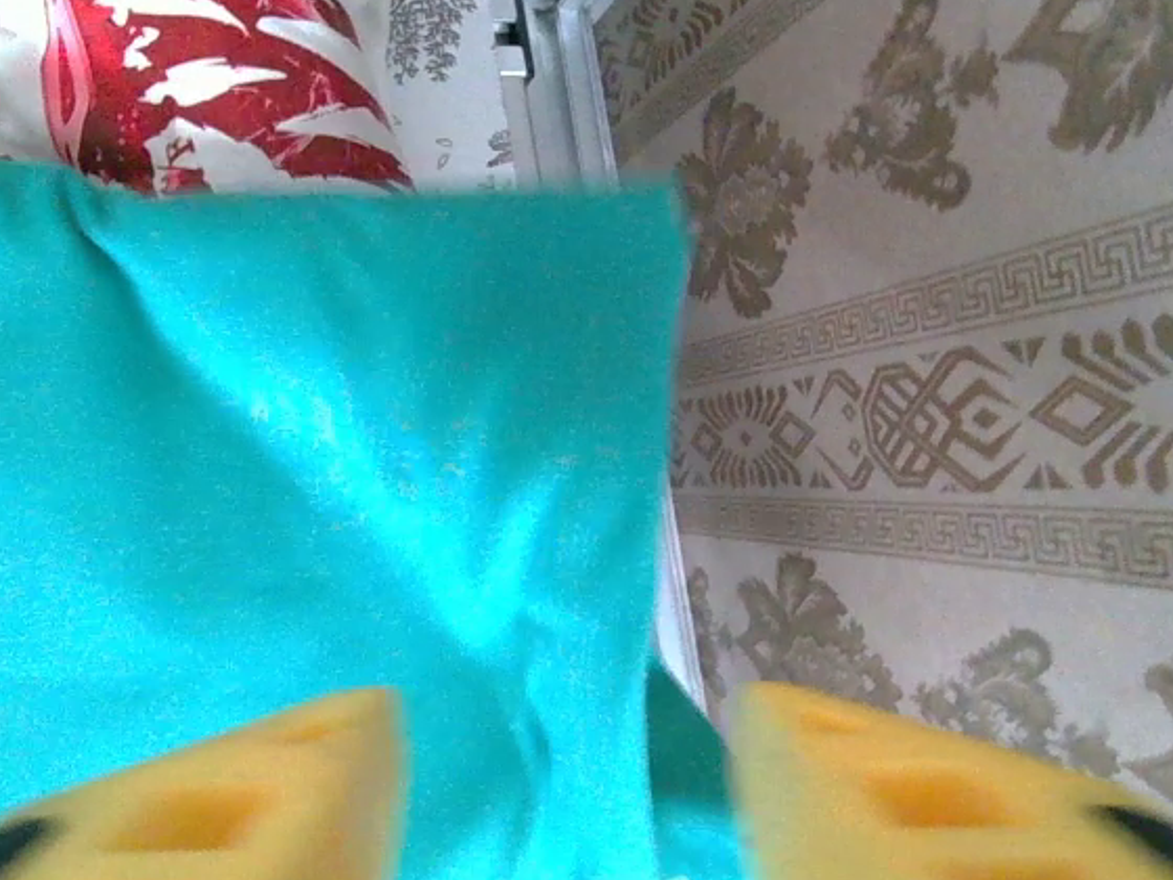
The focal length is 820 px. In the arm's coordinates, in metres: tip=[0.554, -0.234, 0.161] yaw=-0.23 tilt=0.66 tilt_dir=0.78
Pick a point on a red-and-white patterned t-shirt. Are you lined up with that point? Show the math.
Red-and-white patterned t-shirt: at (195, 34)
Going straight down, the gripper lands at: (443, 647)
Offset right in the picture ≈ -0.045 m
Offset up in the picture ≈ 0.121 m
Picture right, in the arm's axes = (cos(yaw), sin(yaw)) = (cos(-0.23), sin(-0.23)) = (0.974, -0.228)
Picture up, in the arm's axes = (-sin(yaw), cos(yaw)) = (0.228, 0.974)
Move = offset right × picture right + offset up × picture up = -0.045 × (0.974, -0.228) + 0.121 × (0.228, 0.974) = (-0.016, 0.128) m
Goal = tip + move = (0.554, -0.234) + (-0.016, 0.128) = (0.538, -0.106) m
Length of the move = √((-0.016)² + 0.128²) = 0.129 m
Lined up (within 0.02 m)? 0.129 ≥ 0.02, so no
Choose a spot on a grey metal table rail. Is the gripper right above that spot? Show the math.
Grey metal table rail: at (554, 34)
Going straight down, the gripper lands at: (443, 647)
Offset right in the picture ≈ 0.065 m
Offset up in the picture ≈ 0.187 m
Picture right, in the arm's axes = (cos(yaw), sin(yaw)) = (cos(-0.23), sin(-0.23)) = (0.974, -0.228)
Picture up, in the arm's axes = (-sin(yaw), cos(yaw)) = (0.228, 0.974)
Move = offset right × picture right + offset up × picture up = 0.065 × (0.974, -0.228) + 0.187 × (0.228, 0.974) = (0.106, 0.167) m
Goal = tip + move = (0.554, -0.234) + (0.106, 0.167) = (0.660, -0.067) m
Length of the move = √(0.106² + 0.167²) = 0.198 m
Lined up (within 0.02 m)? 0.198 ≥ 0.02, so no
